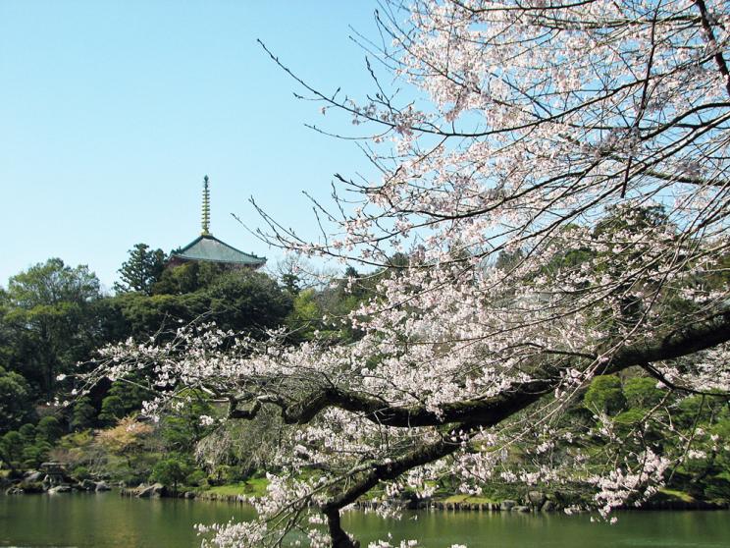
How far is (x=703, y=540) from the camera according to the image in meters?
9.02

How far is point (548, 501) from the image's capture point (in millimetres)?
12773

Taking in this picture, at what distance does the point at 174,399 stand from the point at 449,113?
3.06 metres

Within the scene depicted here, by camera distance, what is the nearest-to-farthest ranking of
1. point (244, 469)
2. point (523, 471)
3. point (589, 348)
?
point (589, 348) < point (523, 471) < point (244, 469)

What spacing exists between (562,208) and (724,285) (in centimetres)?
257

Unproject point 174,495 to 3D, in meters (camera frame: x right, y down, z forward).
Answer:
(-4.86, 5.63, 17.00)

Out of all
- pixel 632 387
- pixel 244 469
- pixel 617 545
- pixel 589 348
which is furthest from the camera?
pixel 244 469

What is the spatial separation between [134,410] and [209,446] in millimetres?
6216

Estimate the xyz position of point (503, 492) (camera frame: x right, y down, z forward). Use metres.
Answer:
(2.74, 4.30, 13.16)

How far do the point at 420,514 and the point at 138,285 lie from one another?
19.8 metres

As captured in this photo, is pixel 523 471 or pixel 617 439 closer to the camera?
pixel 617 439

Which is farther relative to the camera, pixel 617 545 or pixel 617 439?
pixel 617 545

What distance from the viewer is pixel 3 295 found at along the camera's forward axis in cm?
2603

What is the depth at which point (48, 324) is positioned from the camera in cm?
2355

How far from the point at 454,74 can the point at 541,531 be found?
9461 mm

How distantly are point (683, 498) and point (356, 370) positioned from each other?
9601 mm

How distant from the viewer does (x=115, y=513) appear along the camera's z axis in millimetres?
13305

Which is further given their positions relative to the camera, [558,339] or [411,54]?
[558,339]

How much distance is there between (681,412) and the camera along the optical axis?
10.4 meters

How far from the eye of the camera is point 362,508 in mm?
12820

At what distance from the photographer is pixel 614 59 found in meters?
2.58

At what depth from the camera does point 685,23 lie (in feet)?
7.54

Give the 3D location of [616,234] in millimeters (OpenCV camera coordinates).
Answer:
(1329, -210, 3527)
